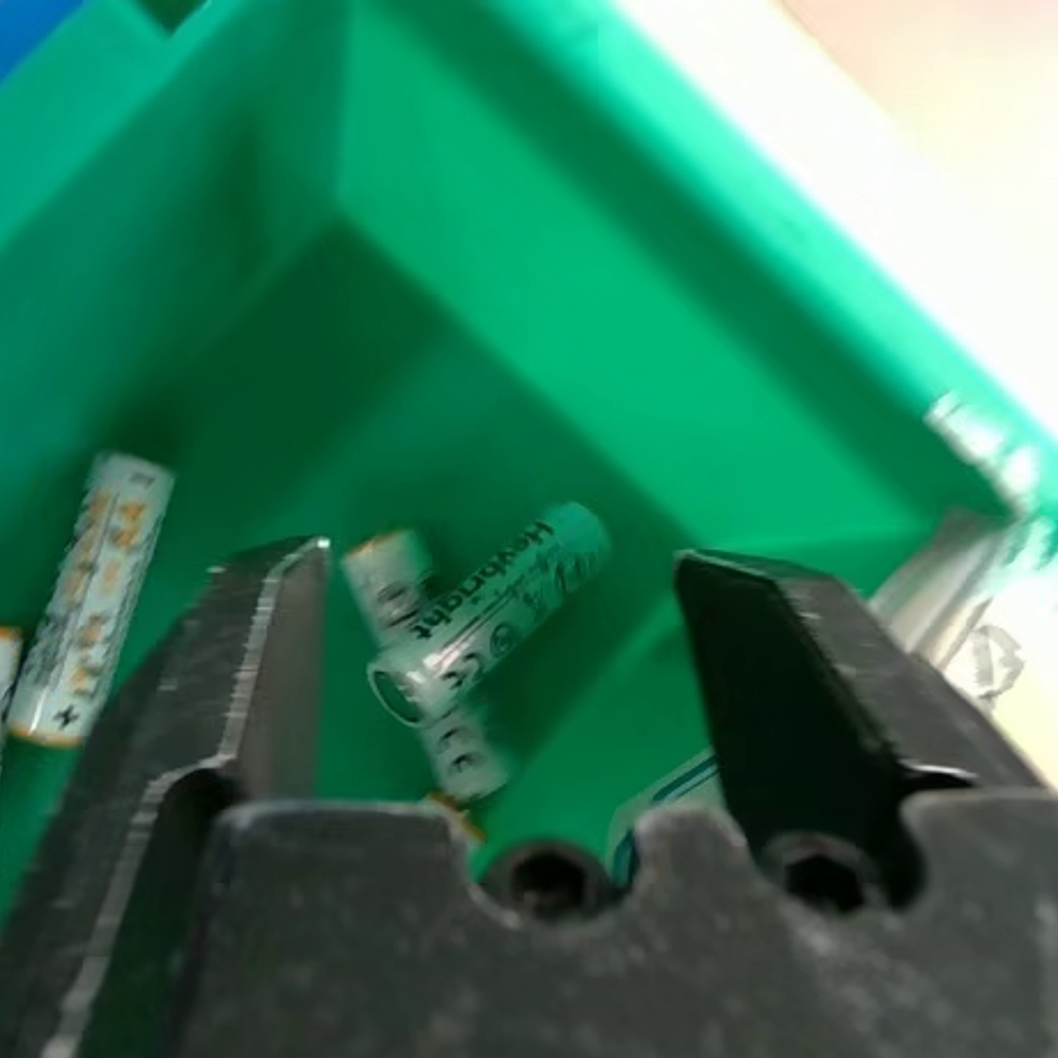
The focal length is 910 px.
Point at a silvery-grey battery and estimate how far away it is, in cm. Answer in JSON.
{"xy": [70, 665], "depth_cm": 18.5}
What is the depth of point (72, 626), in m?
0.19
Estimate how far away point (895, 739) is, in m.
0.07
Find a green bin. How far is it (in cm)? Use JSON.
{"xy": [438, 265], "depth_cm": 20.9}
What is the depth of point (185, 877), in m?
0.07
